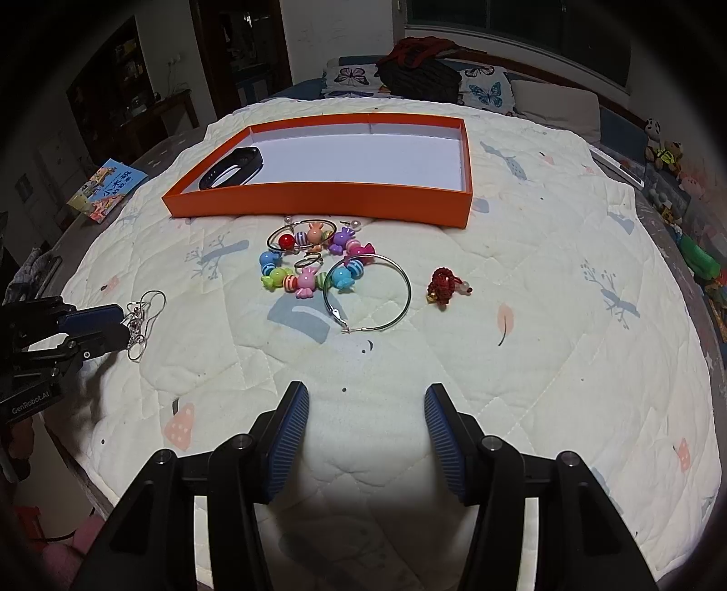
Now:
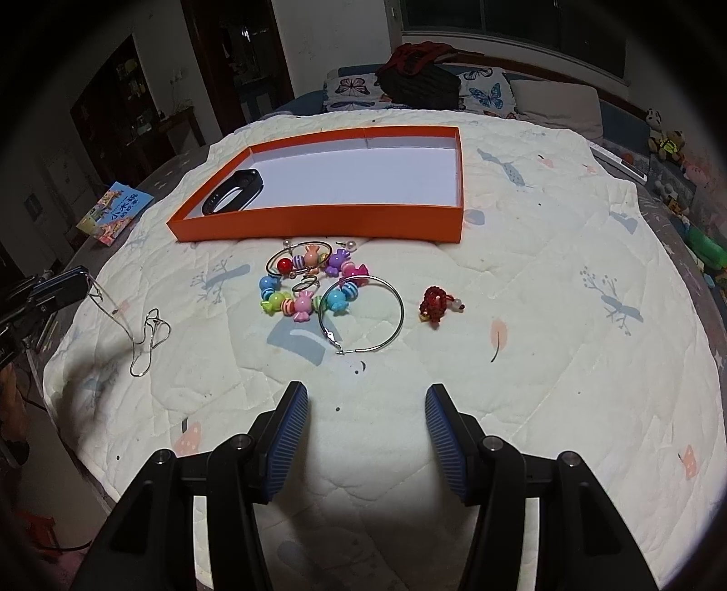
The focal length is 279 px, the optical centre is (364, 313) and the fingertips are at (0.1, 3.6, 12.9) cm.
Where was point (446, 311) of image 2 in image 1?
[454, 294]
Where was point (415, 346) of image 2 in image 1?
[421, 328]
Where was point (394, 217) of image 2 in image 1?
[402, 199]
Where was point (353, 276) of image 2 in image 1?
[359, 254]
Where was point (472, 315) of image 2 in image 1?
[478, 299]
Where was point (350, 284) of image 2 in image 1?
[356, 262]
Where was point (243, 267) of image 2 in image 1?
[241, 243]
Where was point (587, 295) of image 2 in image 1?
[587, 288]
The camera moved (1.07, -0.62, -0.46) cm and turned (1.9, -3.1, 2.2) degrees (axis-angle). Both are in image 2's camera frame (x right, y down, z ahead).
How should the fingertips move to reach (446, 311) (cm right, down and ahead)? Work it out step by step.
In image 1: (454, 294)
Lens distortion: small
Corrected for the turn = (454, 294) rotated by (-1.9, 3.1, -2.2) degrees = (470, 299)
Disparity in x = 470 − 446 = 24 px
Pixels from centre = 470 − 364 = 106 px
Depth = (focal length × move right − pixels from centre × move ahead) ÷ disparity = (279 × 1.07 − 106 × (-0.46)) ÷ 24 = (298.53 − (-48.76)) ÷ 24 = 347.29 ÷ 24 = 14.5 cm
Right of the camera = (x − centre x) × depth ÷ focal length = (446 − 364) × 14.5 ÷ 279 = 4.3 cm
Down from the camera = (y − centre y) × depth ÷ focal length = (311 − 313) × 14.5 ÷ 279 = -0.1 cm
Offset = (right, down, depth) − fingertips = (4.3, -0.1, 14.5) − (0.1, 3.6, 12.9) = (4.2, -3.7, 1.6) cm
Would closing now pinch that exact spot? no
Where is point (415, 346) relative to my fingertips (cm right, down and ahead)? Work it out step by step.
In image 1: (421, 328)
Lens distortion: small
Corrected for the turn = (421, 328) rotated by (-1.9, 3.1, -2.2) degrees = (438, 335)
Disparity in x = 438 − 415 = 23 px
Pixels from centre = 438 − 364 = 74 px
Depth = (focal length × move right − pixels from centre × move ahead) ÷ disparity = (279 × 1.07 − 74 × (-0.46)) ÷ 23 = (298.53 − (-34.04)) ÷ 23 = 332.57 ÷ 23 = 14.5 cm
Right of the camera = (x − centre x) × depth ÷ focal length = (415 − 364) × 14.5 ÷ 279 = 2.7 cm
Down from the camera = (y − centre y) × depth ÷ focal length = (346 − 313) × 14.5 ÷ 279 = 1.7 cm
Offset = (right, down, depth) − fingertips = (2.7, 1.7, 14.5) − (0.1, 3.6, 12.9) = (2.6, -1.9, 1.6) cm
Would closing now pinch that exact spot? no
